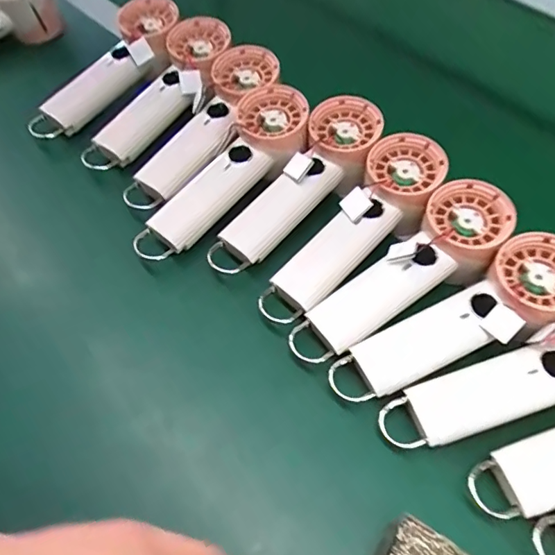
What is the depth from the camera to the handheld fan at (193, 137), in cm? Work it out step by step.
Edge pixels: (264, 47), (139, 210)
Actual size parallel to the image plane ≈ 18.6 cm
Size in the image = sqrt((264 - 139)^2 + (210 - 47)^2) = 205 px
Focal length ≈ 500 px
Distance = focal length * actual size / size in the image = 500 * 18.6 / 205 = 45.4 cm
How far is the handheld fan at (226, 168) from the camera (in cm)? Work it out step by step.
Edge pixels: (133, 248), (303, 96)
Actual size parallel to the image plane ≈ 19.7 cm
Size in the image = sqrt((303 - 133)^2 + (248 - 96)^2) = 228 px
Distance = focal length * actual size / size in the image = 500 * 19.7 / 228 = 43.2 cm
